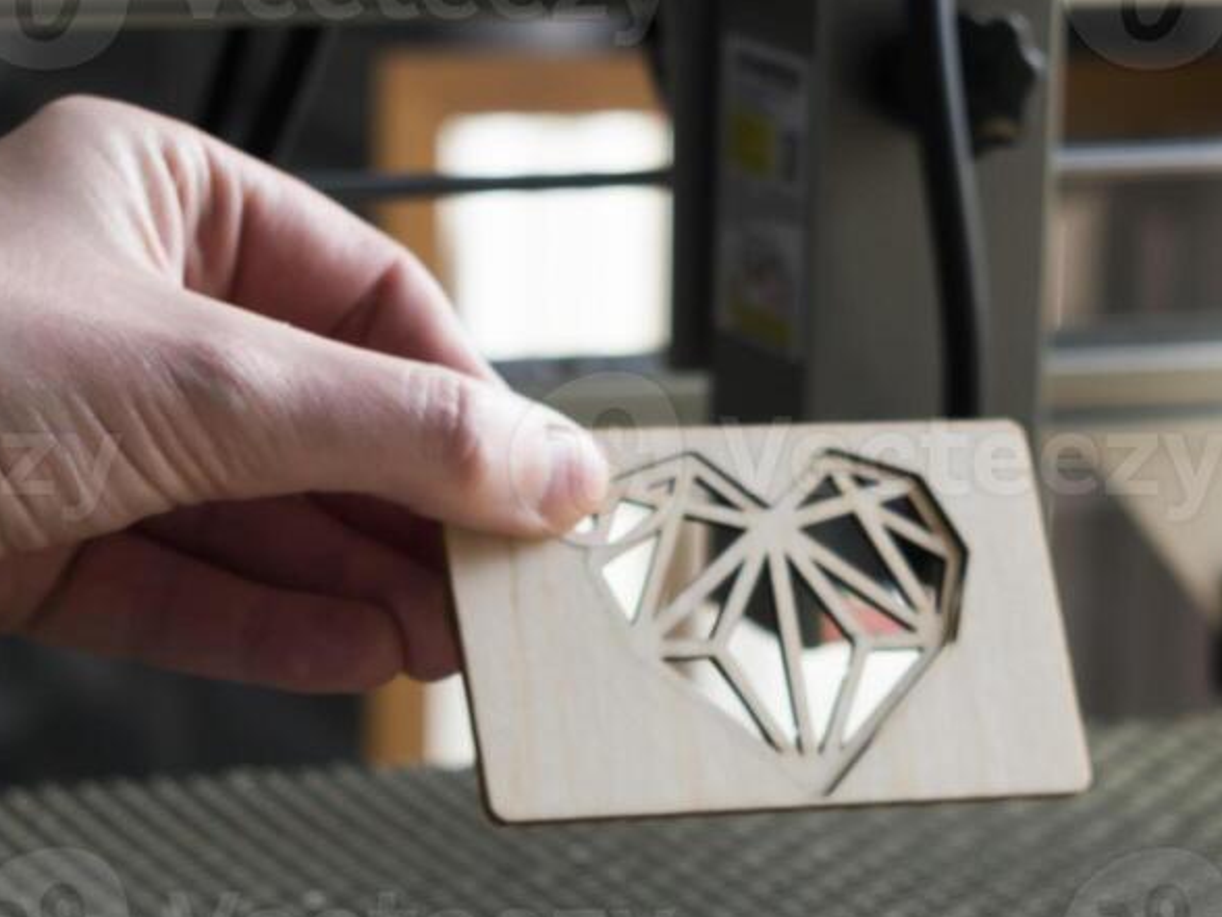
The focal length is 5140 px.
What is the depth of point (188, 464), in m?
0.72
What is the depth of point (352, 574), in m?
0.84
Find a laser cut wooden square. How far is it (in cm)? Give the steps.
Location: (778, 631)
Edge pixels: (466, 666), (1052, 599)
Span in the image = √((1052 - 466)² + (666 - 599)²) = 590 px
Actual span ≈ 8.2 cm
Distance from the camera = focal length × actual span / span in the image = 5140 × 8.2 / 590 = 71.4 cm
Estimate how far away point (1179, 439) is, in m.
1.04
